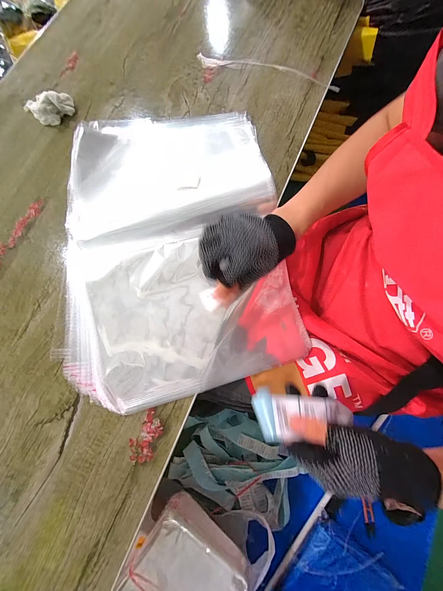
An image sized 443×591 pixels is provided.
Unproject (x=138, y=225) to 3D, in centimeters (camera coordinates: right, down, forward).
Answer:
(-12.8, -10.8, 35.3)

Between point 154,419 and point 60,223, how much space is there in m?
0.34

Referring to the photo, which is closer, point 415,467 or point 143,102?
point 415,467

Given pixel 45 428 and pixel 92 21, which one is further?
pixel 92 21

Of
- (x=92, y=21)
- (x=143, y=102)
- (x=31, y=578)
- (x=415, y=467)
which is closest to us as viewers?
(x=415, y=467)

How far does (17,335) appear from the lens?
1.095 feet

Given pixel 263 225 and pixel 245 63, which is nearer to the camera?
pixel 263 225

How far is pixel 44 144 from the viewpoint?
0.41m

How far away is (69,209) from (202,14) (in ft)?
1.70

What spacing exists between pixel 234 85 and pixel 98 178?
0.31 metres

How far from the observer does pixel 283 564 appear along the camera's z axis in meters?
0.61

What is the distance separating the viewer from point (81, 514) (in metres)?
0.28

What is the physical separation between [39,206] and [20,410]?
0.32 metres

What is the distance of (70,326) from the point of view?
0.33 metres

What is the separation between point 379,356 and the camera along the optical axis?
31.6cm

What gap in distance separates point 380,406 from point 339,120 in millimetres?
815

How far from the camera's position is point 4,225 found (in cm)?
37.3

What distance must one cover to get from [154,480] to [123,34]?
0.79 metres

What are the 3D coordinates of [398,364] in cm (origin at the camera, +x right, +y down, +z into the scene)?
(23.9, 9.3, 30.7)

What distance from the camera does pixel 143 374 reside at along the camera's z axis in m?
0.30

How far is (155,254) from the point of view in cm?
34.4

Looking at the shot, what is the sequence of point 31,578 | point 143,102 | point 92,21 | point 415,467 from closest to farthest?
point 415,467 → point 31,578 → point 143,102 → point 92,21

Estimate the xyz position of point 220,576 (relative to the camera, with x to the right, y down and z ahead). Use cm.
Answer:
(-0.3, 69.6, 56.4)
